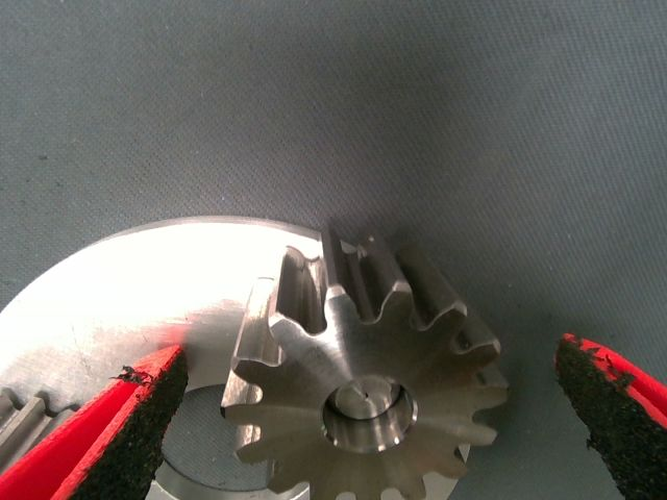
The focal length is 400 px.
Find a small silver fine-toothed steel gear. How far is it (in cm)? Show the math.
Location: (362, 374)
Edge pixels: (237, 342), (493, 406)
Size in the image = sqrt((493 - 237)**2 + (406 - 342)**2) = 264 px
Actual size ~ 4.9 cm
Depth = focal length * actual size / size in the image = 400 * 4.9 / 264 = 7.4 cm
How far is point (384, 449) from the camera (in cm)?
7.7
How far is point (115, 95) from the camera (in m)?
0.085
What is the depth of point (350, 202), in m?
0.098
